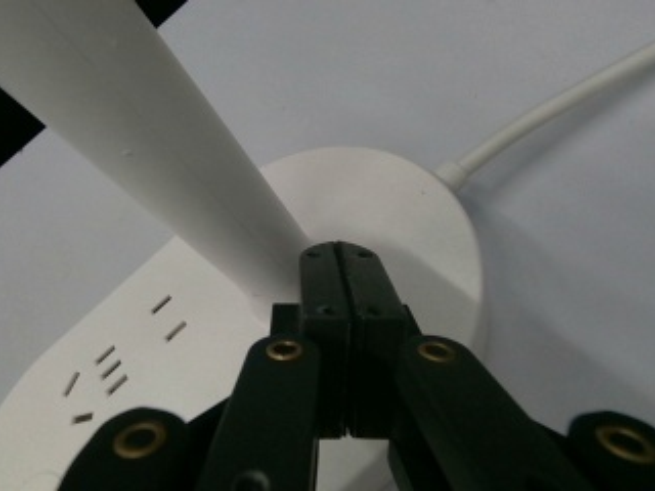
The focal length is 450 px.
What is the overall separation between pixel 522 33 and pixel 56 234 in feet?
0.810

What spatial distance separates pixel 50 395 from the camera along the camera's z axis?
5.40 inches

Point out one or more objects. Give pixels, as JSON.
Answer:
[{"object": "white cord", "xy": [574, 97]}]

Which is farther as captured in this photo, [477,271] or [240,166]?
[477,271]

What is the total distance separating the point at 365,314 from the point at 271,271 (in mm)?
27

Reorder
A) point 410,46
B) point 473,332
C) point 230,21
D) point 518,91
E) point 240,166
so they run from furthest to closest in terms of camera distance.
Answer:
point 230,21 → point 410,46 → point 518,91 → point 473,332 → point 240,166

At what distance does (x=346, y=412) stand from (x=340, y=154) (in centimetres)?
9.2

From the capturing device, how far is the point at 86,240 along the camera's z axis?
0.724 ft

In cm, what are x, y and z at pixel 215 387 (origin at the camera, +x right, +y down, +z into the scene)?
(-3.0, 3.9, 11.8)

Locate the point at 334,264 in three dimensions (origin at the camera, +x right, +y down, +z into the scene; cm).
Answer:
(0.1, 0.4, 8.9)

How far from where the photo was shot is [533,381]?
123 mm

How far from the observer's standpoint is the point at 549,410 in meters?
0.119

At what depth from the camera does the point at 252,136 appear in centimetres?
21.7

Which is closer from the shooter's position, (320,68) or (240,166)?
(240,166)

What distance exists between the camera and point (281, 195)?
146 mm

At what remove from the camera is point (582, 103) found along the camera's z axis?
16.1 centimetres

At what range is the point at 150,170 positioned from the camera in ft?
0.232

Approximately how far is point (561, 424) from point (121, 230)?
197 millimetres
